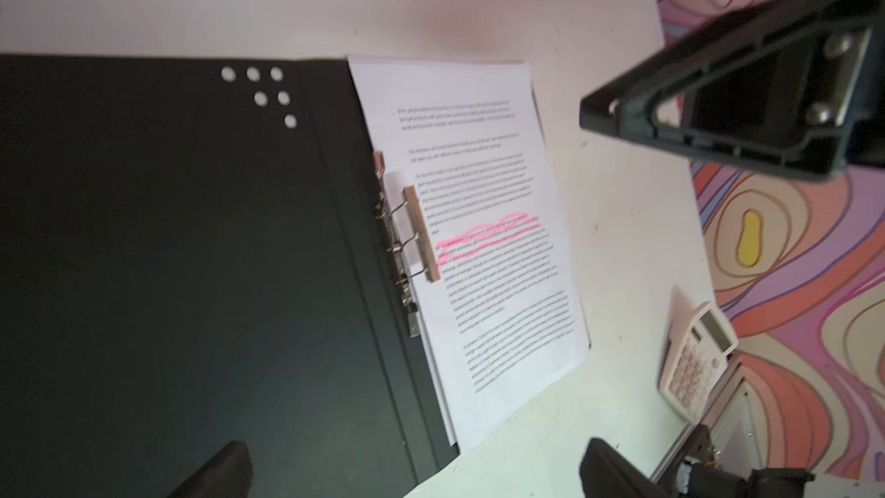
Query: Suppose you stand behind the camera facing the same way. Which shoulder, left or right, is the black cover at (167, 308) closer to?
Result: left
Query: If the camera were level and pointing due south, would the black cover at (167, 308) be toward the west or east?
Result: east
